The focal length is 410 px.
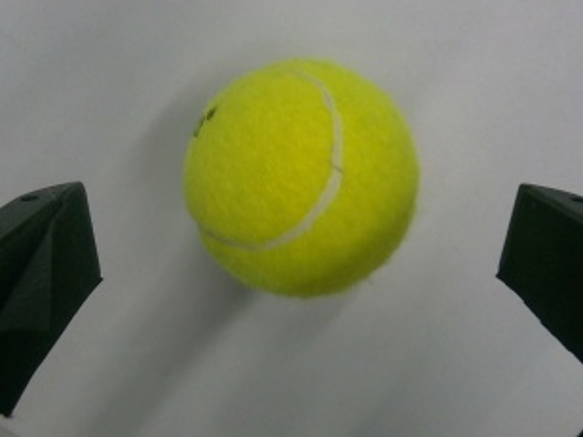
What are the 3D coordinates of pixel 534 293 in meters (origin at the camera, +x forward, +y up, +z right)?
(0.084, -0.015, 0.049)

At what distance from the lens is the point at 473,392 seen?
0.185 meters

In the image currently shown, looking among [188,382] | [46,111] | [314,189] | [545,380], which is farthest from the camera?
[545,380]

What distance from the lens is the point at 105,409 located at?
159 mm

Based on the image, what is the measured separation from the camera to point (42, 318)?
7.0cm

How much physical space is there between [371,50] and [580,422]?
196mm

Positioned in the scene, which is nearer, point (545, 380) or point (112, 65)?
point (112, 65)

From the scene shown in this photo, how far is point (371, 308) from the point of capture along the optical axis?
6.76 inches

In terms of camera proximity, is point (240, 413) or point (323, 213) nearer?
point (323, 213)

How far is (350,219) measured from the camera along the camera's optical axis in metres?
0.104

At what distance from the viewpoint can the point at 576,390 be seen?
194mm

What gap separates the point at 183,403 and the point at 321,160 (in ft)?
0.399

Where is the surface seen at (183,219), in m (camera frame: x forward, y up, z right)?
(0.154, 0.000, -0.041)

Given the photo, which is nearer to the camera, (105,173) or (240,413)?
(105,173)

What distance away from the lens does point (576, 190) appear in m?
0.178

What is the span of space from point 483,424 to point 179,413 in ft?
0.447

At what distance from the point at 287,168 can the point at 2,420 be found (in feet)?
0.500

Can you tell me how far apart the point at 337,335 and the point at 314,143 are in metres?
0.099

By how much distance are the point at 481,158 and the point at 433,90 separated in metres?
0.034

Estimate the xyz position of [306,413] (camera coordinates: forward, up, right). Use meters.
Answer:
(0.174, -0.083, 0.006)

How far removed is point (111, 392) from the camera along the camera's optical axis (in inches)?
6.25

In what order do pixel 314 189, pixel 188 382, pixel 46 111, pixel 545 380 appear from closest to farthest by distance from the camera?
1. pixel 314 189
2. pixel 46 111
3. pixel 188 382
4. pixel 545 380

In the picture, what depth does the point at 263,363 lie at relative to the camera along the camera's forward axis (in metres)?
0.167
